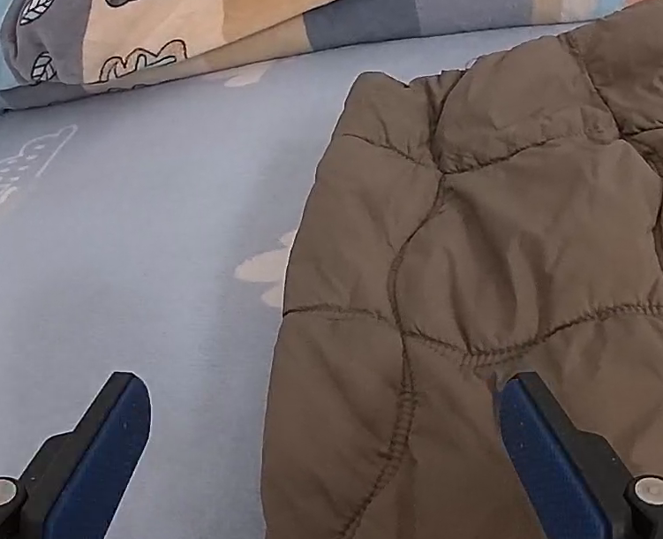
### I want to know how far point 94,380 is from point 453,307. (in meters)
0.214 meters.

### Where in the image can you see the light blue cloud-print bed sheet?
82,279

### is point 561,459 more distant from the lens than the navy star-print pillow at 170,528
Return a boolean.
No navy star-print pillow in this image.

